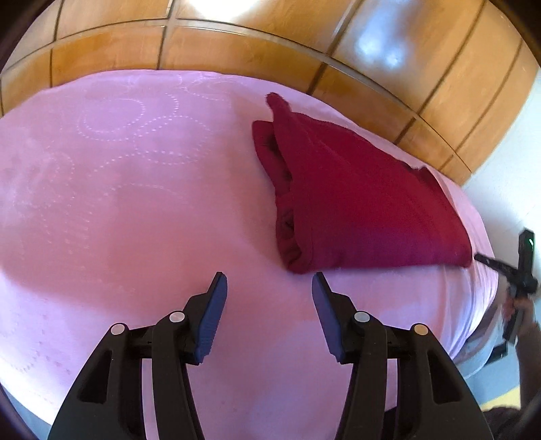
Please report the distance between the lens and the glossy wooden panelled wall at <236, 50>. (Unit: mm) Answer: 351
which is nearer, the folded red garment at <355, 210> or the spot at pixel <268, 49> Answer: folded red garment at <355, 210>
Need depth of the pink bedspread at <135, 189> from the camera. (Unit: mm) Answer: 149
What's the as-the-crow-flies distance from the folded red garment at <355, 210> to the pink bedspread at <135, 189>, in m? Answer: 0.192
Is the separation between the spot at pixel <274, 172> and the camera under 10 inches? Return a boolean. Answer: True
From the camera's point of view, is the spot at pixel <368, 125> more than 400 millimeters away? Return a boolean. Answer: True
